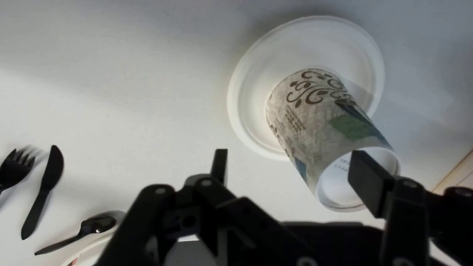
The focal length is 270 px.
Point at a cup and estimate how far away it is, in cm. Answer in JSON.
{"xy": [325, 129], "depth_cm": 19.5}
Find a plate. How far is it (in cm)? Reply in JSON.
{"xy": [317, 48], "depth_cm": 24.3}
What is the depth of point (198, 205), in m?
0.113
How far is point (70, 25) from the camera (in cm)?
21.0
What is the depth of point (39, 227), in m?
0.334
